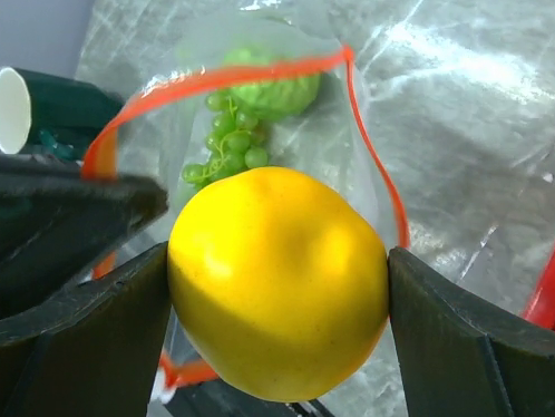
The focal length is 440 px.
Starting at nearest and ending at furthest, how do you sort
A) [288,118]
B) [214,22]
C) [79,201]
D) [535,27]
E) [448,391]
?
1. [448,391]
2. [79,201]
3. [535,27]
4. [288,118]
5. [214,22]

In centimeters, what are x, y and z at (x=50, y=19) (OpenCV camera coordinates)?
(-27.0, -22.5, 52.4)

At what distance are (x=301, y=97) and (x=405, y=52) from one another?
0.084 metres

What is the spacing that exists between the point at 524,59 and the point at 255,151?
0.206 meters

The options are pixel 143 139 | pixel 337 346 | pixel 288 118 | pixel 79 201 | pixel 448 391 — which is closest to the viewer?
pixel 448 391

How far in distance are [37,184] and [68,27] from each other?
47.5 cm

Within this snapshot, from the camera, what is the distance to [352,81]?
0.333m

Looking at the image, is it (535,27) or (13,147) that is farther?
(13,147)

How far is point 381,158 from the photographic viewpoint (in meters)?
0.330

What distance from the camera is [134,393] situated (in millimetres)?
114

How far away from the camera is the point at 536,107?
0.268 m

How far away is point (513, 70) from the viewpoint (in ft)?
0.897

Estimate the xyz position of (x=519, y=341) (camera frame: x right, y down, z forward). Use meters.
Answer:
(0.039, 0.022, 0.069)

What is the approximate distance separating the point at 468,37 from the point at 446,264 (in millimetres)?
158

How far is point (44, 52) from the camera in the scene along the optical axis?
1.771 ft

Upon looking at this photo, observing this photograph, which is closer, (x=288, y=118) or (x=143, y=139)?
(x=288, y=118)

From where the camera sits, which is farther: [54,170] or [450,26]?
[450,26]

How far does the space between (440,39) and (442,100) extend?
43mm

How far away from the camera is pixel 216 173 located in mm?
371

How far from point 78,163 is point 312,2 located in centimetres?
27.3

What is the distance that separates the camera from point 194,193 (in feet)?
1.305

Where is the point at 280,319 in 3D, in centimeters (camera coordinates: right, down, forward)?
(0.1, 3.0, 11.9)

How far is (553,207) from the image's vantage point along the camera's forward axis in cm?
26.7
